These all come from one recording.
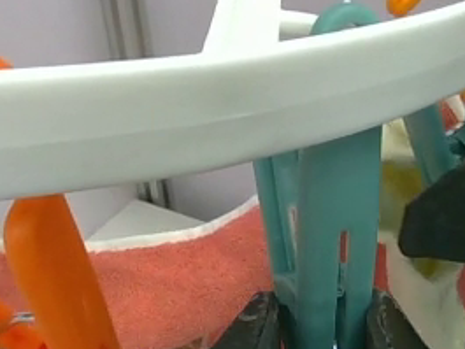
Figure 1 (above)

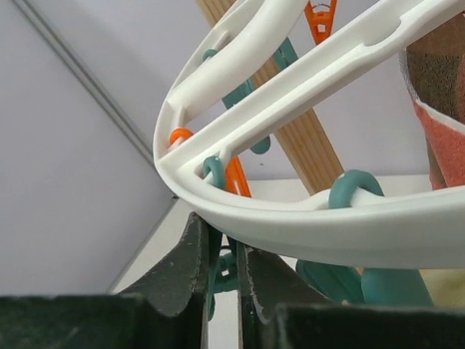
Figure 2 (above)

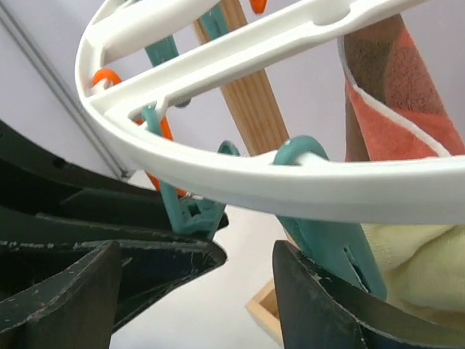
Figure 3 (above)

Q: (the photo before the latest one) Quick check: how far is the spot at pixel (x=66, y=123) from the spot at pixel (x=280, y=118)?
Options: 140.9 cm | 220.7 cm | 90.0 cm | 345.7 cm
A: 90.0 cm
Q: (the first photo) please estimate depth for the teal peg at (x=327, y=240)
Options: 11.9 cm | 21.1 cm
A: 11.9 cm
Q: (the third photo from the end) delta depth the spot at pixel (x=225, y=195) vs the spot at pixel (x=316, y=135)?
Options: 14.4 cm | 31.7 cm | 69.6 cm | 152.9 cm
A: 69.6 cm
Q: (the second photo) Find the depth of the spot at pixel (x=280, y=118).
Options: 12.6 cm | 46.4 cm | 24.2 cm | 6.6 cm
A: 12.6 cm
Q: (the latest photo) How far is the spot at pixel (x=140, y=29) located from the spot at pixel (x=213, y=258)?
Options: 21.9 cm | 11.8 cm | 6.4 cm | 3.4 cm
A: 11.8 cm
